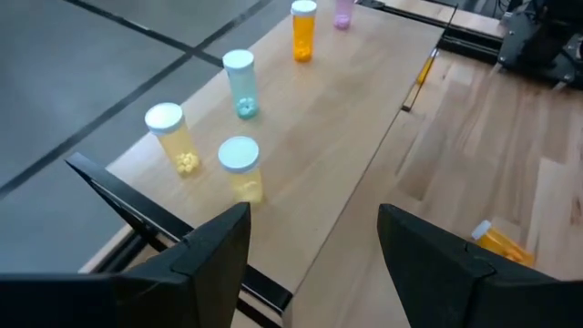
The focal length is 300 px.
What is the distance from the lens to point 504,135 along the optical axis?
474mm

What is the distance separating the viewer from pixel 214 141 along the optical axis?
0.275 metres

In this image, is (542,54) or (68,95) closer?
(542,54)

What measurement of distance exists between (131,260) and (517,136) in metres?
0.595

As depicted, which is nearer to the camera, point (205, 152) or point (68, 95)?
point (205, 152)

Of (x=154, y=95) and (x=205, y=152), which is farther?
(x=154, y=95)

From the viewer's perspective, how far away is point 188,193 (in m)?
0.243

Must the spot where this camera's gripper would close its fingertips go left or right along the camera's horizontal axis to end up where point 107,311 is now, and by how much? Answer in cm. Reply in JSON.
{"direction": "left", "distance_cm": 3.2}

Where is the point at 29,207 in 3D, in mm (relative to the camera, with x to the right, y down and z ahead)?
(-1210, 188, 1339)

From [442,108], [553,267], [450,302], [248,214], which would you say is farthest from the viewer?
[442,108]

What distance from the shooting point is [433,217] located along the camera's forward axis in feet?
1.281

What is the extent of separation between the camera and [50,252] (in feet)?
4.006

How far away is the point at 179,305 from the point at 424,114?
0.528 metres

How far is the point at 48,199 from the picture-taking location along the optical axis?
1363 millimetres

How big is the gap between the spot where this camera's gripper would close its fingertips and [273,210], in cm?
12.8

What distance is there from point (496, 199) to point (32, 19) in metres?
3.131

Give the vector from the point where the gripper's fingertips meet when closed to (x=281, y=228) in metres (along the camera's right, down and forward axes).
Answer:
(-0.019, 0.028, 0.116)

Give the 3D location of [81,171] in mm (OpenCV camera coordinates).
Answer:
(-160, 4, 221)

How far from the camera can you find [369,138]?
0.909 ft

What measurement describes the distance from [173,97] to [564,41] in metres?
1.715

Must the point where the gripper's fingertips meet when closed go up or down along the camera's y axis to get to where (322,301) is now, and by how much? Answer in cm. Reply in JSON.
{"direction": "down", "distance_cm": 13.3}

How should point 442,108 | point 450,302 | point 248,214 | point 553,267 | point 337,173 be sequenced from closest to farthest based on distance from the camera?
1. point 450,302
2. point 248,214
3. point 337,173
4. point 553,267
5. point 442,108

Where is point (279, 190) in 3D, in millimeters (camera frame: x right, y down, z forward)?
(-12, 20, 244)

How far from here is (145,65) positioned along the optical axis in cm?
192.4

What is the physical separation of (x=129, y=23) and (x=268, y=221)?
8.524ft

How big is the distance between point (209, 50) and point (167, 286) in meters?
2.197

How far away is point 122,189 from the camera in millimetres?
210
